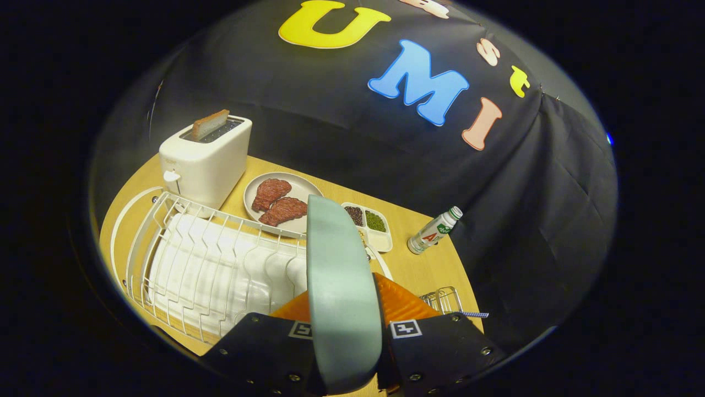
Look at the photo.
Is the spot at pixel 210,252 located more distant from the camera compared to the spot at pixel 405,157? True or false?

False

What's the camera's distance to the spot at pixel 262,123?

Around 48.1 cm

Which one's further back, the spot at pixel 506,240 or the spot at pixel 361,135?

The spot at pixel 506,240

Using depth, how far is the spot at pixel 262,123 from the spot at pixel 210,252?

Around 48.1 cm

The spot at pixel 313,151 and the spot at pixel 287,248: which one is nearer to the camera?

The spot at pixel 287,248

